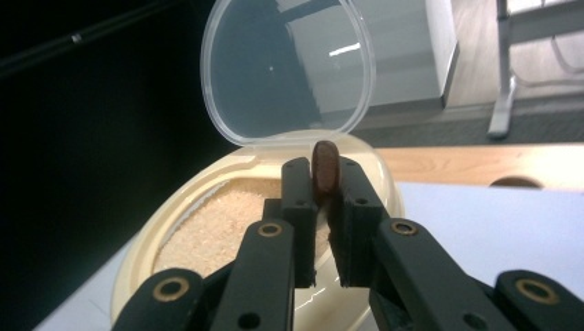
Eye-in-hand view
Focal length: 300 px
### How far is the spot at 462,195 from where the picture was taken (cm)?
About 33.3 centimeters from the camera.

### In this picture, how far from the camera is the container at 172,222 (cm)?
23.9 centimeters from the camera.

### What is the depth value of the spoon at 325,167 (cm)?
Roughly 9.0 centimeters.

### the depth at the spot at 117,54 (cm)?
The depth is 111.9 centimeters.

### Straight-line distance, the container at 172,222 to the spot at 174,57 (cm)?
It's about 124.8 centimeters.

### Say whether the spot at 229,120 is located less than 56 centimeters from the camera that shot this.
yep

